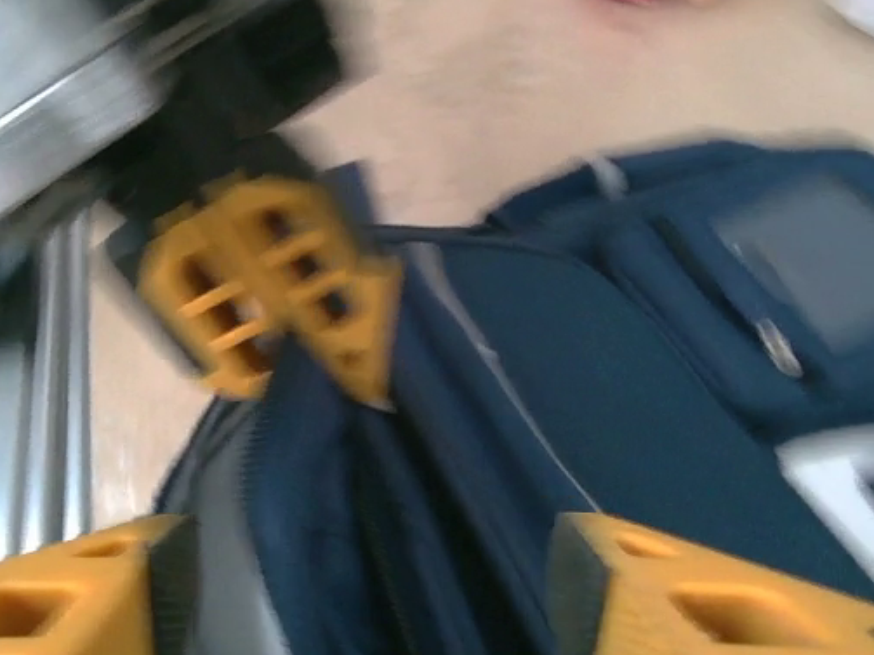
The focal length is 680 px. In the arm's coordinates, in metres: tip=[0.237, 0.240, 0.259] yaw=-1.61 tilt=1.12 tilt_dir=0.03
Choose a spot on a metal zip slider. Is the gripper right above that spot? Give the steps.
Metal zip slider: at (793, 365)
Where the gripper would land: below the picture
Gap right in the picture ~ 0.154 m
Gap up in the picture ~ 0.126 m
Picture right, in the arm's axes = (cos(yaw), sin(yaw)) = (cos(-1.61), sin(-1.61)) = (-0.039, -0.999)
Picture up, in the arm's axes = (-sin(yaw), cos(yaw)) = (0.999, -0.039)
Move = gap right * picture right + gap up * picture up = 0.154 * (-0.039, -0.999) + 0.126 * (0.999, -0.039) = (0.120, -0.159) m
Goal = tip + move = (0.237, 0.240) + (0.120, -0.159) = (0.357, 0.081) m
Distance to move = sqrt(0.120**2 + (-0.159)**2) = 0.199 m
Lined up (within 0.02 m)? 0.199 >= 0.02, so no
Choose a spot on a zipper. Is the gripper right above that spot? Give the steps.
Zipper: at (704, 282)
Where the gripper would land: below the picture
Gap right in the picture ~ 0.132 m
Gap up in the picture ~ 0.177 m
Picture right, in the arm's axes = (cos(yaw), sin(yaw)) = (cos(-1.61), sin(-1.61)) = (-0.039, -0.999)
Picture up, in the arm's axes = (-sin(yaw), cos(yaw)) = (0.999, -0.039)
Move = gap right * picture right + gap up * picture up = 0.132 * (-0.039, -0.999) + 0.177 * (0.999, -0.039) = (0.172, -0.139) m
Goal = tip + move = (0.237, 0.240) + (0.172, -0.139) = (0.409, 0.101) m
Distance to move = sqrt(0.172**2 + (-0.139)**2) = 0.221 m
Lined up (within 0.02 m)? 0.221 >= 0.02, so no
